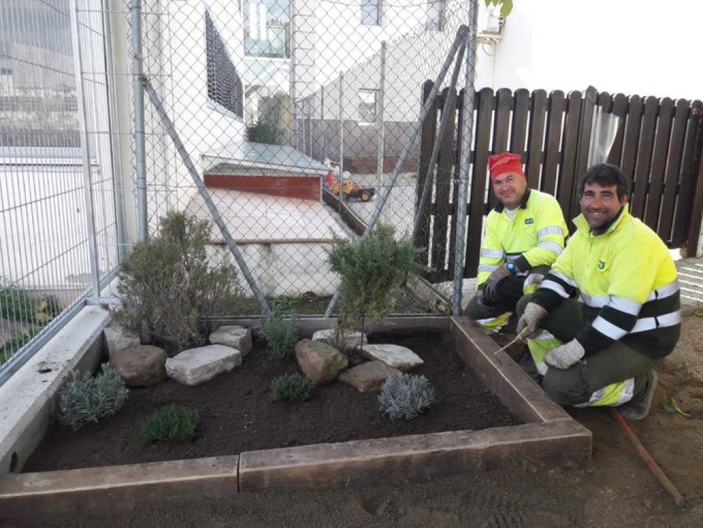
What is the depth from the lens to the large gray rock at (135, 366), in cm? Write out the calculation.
Opposite edges: (109, 361), (166, 361)
True size across the view ≈ 33.0 cm
Size in the image = 166 - 109 = 57 px
Focal length ≈ 550 px
Distance from the camera = focal length * true size / size in the image = 550 * 33.0 / 57 = 318.4 cm
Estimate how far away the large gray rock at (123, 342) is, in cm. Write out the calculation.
Opposite edges: (107, 353), (140, 338)
True size across the view ≈ 22.8 cm
Size in the image = sqrt((140 - 107)^2 + (353 - 338)^2) = 36 px
Distance from the camera = focal length * true size / size in the image = 550 * 22.8 / 36 = 348.3 cm
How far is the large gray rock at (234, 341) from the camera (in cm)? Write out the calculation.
Opposite edges: (212, 332), (252, 348)
True size across the view ≈ 28.8 cm
Size in the image = sqrt((252 - 212)^2 + (348 - 332)^2) = 43 px
Distance from the camera = focal length * true size / size in the image = 550 * 28.8 / 43 = 368.4 cm
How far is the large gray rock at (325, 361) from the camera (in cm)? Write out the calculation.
Opposite edges: (296, 360), (348, 361)
True size across the view ≈ 31.0 cm
Size in the image = sqrt((348 - 296)^2 + (361 - 360)^2) = 52 px
Distance from the camera = focal length * true size / size in the image = 550 * 31.0 / 52 = 327.9 cm
